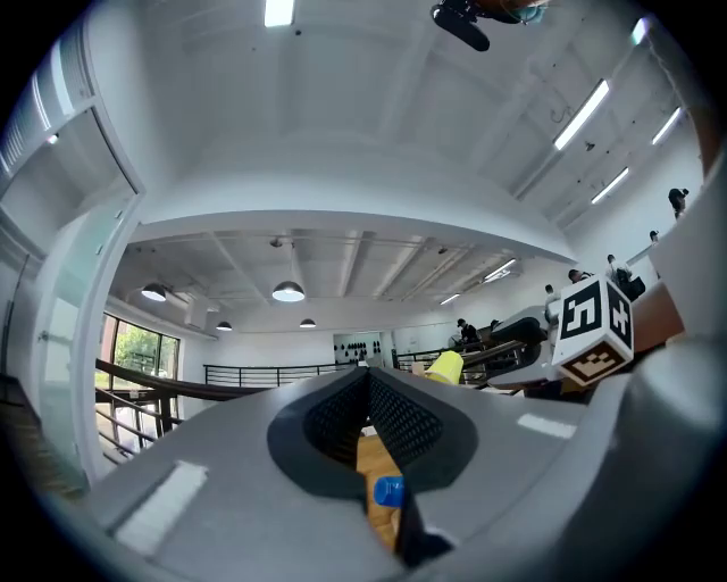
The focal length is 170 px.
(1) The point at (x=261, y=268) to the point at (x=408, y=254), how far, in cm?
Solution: Best guess: 384.9 cm.
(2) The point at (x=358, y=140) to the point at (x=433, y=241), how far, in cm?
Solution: Best guess: 268.7 cm.
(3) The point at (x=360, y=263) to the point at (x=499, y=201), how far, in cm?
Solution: Best guess: 355.4 cm.
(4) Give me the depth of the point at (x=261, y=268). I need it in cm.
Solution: Around 405.7 cm.
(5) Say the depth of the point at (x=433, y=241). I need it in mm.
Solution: 3739 mm, roughly.
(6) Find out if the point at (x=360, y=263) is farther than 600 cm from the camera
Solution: No.
